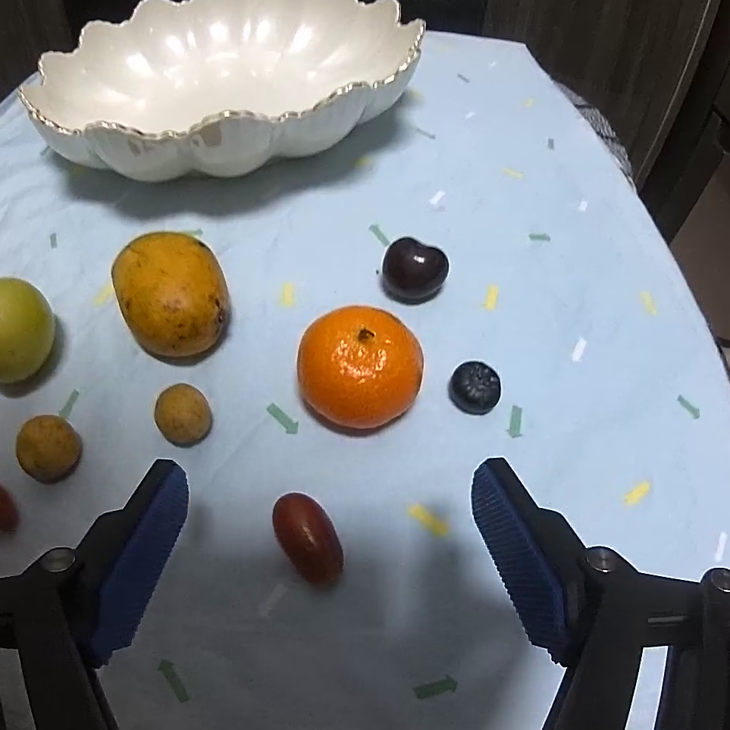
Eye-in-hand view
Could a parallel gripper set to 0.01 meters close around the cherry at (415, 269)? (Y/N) N
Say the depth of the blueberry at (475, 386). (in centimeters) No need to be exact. 18
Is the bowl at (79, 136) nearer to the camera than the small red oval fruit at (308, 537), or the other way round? small red oval fruit
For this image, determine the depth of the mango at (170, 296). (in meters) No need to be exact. 0.18
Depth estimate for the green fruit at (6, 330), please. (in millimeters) 162
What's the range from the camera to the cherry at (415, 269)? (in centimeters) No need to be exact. 20
